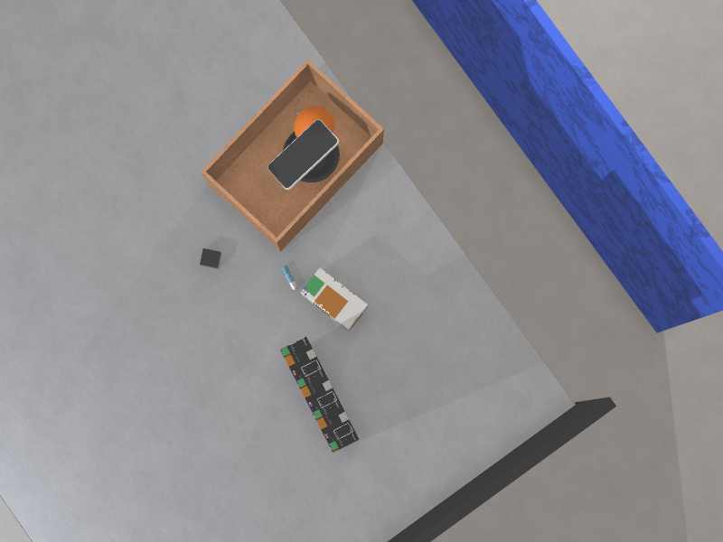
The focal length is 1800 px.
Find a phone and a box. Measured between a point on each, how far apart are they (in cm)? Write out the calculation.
Phone: pixel (303, 154), depth: about 349.5 cm
Box: pixel (333, 299), depth: about 352.0 cm
Offset in the image plane: about 28.7 cm
Depth offset = 352.0 - 349.5 = 2.5 cm
Distance = sqrt(offset in the image plane^2 + depth offset^2) = sqrt(28.7^2 + 2.5^2) = 28.8 cm
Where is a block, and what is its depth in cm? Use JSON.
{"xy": [211, 258], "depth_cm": 357.6}
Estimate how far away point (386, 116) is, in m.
4.433
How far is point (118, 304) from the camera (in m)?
3.597
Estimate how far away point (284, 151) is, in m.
3.508
